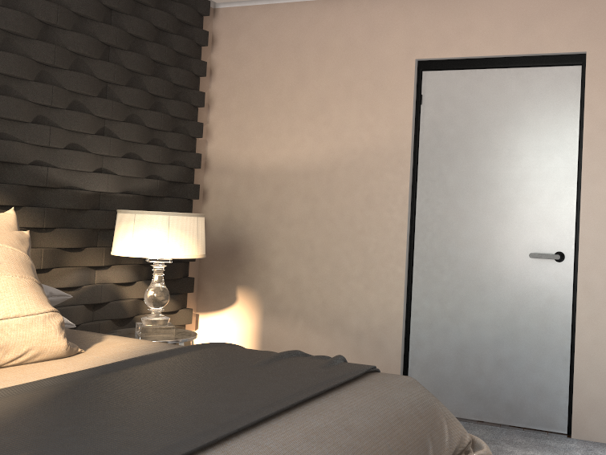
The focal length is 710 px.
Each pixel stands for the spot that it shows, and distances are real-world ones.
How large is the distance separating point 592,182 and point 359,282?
4.90 ft

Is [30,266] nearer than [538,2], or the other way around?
[30,266]

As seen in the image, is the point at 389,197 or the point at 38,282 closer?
the point at 38,282

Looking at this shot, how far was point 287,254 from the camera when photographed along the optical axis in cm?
454

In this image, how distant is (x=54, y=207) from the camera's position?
372 centimetres

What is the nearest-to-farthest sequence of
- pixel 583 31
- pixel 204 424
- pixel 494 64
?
pixel 204 424, pixel 583 31, pixel 494 64

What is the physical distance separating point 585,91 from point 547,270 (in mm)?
1007

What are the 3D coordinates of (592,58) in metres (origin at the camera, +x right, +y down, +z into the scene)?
(1.56, -0.92, 3.63)

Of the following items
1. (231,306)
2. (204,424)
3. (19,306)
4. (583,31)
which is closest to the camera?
(204,424)

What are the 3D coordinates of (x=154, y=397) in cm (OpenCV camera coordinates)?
(-37, 42, 186)

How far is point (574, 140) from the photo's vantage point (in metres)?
3.72

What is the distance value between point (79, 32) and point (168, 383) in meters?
2.42

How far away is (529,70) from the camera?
12.6 ft

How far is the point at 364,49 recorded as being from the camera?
14.1 ft

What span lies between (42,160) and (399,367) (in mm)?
2217

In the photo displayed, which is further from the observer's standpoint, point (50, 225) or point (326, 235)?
point (326, 235)

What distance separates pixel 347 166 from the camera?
14.3 feet

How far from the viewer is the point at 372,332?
4.24m

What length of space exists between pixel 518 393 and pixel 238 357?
2.10 metres

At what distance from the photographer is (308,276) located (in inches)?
176

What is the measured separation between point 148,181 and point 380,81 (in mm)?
1492

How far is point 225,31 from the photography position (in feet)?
15.8

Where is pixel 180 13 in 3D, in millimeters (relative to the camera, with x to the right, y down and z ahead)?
(-744, -1317, 4437)
